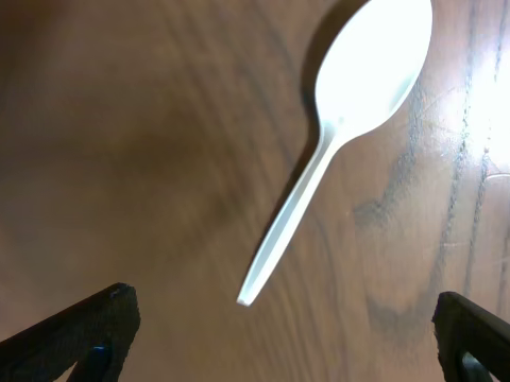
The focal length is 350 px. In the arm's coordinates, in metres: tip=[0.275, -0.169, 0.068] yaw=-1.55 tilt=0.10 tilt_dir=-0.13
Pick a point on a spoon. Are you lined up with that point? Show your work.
Spoon: at (375, 56)
Going straight down, the gripper lands at: (282, 207)
Offset right in the image: about 0.038 m
Offset up in the image: about 0.070 m
Image right, in the arm's axes = (cos(yaw), sin(yaw)) = (cos(-1.55), sin(-1.55)) = (0.021, -1.000)
Image up, in the arm's axes = (-sin(yaw), cos(yaw)) = (1.000, 0.021)
Move = offset right * image right + offset up * image up = 0.038 * (0.021, -1.000) + 0.070 * (1.000, 0.021) = (0.071, -0.037) m
Target = tip + move = (0.275, -0.169) + (0.071, -0.037) = (0.346, -0.206) m
Length of the move = sqrt(0.071^2 + (-0.037)^2) = 0.080 m
Lined up (within 0.02 m)? 0.080 >= 0.02, so no
